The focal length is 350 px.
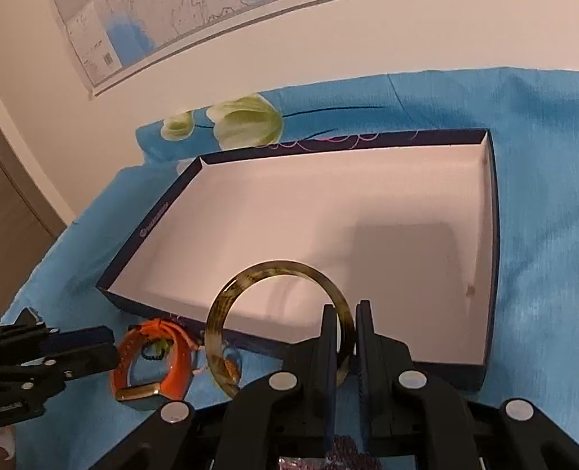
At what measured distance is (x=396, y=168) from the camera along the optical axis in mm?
269

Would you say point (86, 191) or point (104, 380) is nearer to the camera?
point (104, 380)

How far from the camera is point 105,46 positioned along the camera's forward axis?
47.8cm

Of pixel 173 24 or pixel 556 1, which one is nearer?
pixel 556 1

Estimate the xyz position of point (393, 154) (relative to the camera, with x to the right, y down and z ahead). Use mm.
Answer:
(84, -67, 270)

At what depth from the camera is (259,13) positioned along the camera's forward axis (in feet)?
1.10

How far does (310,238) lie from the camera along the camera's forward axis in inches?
10.02

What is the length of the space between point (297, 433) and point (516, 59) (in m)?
0.34

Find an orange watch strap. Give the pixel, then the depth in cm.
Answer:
(175, 374), 19.5 cm

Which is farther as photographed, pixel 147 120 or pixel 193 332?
pixel 147 120

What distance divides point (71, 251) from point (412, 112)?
0.47m

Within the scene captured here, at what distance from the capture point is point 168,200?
0.35 meters

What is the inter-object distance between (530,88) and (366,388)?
308 mm

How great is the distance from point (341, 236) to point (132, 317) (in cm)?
19.3

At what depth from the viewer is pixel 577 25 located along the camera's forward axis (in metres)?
0.18

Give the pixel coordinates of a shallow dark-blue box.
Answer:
[490,268]

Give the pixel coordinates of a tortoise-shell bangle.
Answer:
(219, 316)

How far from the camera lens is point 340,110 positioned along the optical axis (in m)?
0.35

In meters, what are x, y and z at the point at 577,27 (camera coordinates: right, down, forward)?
(0.247, -0.189, 0.184)

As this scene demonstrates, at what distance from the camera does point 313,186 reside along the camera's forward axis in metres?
0.30
